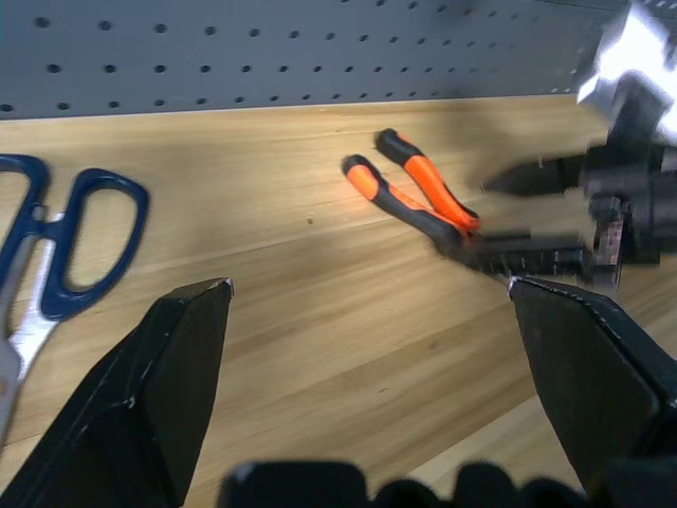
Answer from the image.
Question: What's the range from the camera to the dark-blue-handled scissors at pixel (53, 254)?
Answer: 192 mm.

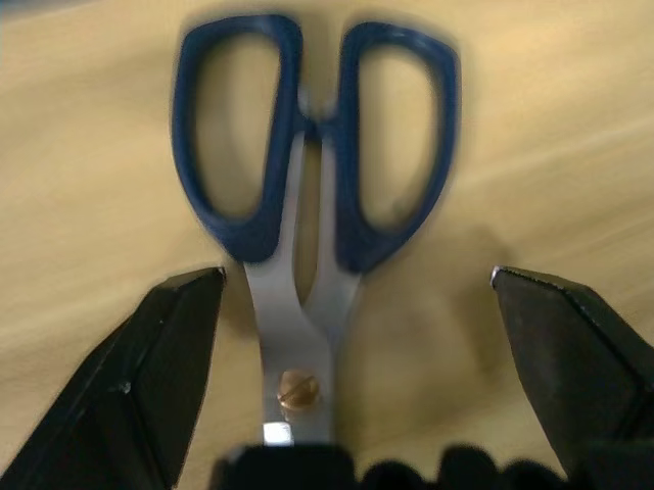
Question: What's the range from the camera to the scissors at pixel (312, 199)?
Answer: 112 mm.

